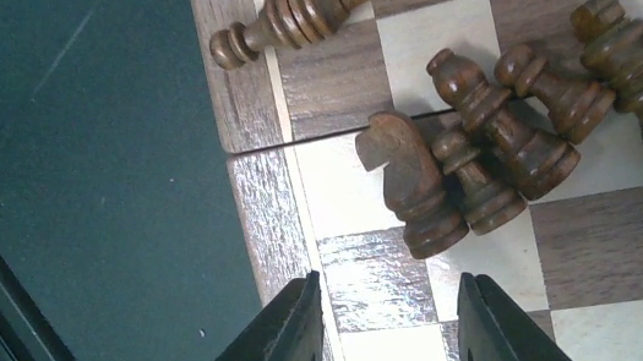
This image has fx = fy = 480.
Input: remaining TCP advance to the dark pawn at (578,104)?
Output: 3.0 cm
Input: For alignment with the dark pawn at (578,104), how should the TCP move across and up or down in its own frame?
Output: Right: 4.3 cm, then up: 3.0 cm
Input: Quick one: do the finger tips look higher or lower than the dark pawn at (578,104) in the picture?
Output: Lower
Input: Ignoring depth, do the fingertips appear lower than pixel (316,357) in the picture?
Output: No
